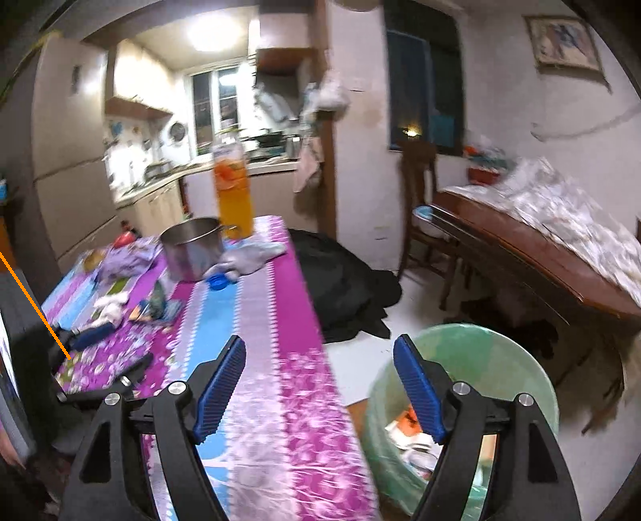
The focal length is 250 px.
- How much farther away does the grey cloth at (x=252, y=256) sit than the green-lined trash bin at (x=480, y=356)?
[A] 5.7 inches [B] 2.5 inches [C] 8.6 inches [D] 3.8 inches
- A
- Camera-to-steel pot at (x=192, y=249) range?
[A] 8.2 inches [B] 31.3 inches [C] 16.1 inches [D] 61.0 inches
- C
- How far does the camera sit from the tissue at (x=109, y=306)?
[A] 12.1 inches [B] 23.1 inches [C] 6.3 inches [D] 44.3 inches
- A
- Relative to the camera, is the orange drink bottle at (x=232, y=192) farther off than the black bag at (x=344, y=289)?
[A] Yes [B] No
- B
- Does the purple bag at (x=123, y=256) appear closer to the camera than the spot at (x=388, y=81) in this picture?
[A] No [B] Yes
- B
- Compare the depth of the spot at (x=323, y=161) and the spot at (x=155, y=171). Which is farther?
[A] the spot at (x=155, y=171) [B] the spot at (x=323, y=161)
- A
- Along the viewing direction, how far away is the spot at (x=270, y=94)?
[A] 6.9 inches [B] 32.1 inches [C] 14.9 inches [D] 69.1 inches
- D
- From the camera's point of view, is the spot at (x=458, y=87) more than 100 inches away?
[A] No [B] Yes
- A
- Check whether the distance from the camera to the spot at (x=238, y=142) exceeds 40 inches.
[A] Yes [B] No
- B
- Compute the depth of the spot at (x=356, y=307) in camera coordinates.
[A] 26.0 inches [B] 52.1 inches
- B
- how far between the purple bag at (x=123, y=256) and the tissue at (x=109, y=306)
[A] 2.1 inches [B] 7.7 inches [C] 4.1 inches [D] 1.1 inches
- B
